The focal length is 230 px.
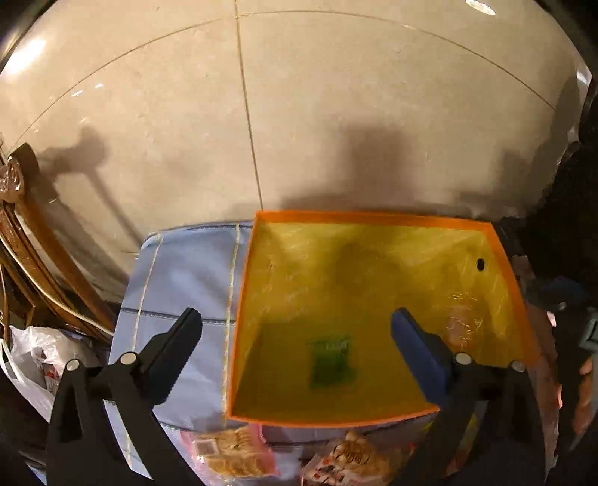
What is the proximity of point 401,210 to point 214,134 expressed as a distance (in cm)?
29.2

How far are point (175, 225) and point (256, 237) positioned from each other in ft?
0.72

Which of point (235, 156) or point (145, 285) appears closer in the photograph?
point (235, 156)

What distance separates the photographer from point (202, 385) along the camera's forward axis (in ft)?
0.77

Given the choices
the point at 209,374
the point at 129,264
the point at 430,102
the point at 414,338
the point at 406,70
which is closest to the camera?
the point at 414,338

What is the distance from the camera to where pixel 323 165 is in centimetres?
27.7

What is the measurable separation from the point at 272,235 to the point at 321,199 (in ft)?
0.33

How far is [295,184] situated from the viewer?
0.30 m

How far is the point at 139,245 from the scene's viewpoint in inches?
16.61

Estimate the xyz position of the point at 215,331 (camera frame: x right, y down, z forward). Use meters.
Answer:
(-0.107, 0.114, 0.278)

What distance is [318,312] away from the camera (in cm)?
29.1

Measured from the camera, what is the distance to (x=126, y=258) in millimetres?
466

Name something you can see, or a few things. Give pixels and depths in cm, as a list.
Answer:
- box [374, 217]: 25.2 cm

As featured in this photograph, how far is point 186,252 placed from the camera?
0.35 m

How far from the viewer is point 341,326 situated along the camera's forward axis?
0.906ft

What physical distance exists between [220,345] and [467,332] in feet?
1.12

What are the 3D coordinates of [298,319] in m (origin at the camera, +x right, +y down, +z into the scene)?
(0.003, 0.094, 0.283)

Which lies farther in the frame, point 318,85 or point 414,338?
point 318,85
